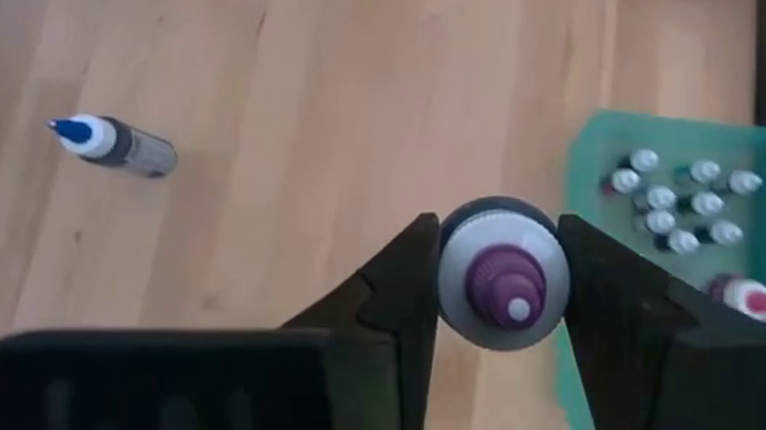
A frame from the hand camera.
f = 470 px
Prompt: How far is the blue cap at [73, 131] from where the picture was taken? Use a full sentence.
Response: The blue cap at [73, 131] has a depth from the camera of 30.5 cm.

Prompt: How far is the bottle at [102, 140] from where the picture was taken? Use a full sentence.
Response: The bottle at [102, 140] has a depth from the camera of 31.5 cm.

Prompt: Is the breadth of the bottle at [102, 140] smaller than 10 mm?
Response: No

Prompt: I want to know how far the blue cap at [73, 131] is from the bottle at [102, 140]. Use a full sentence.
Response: The real-world distance between the blue cap at [73, 131] and the bottle at [102, 140] is approximately 1.6 cm.

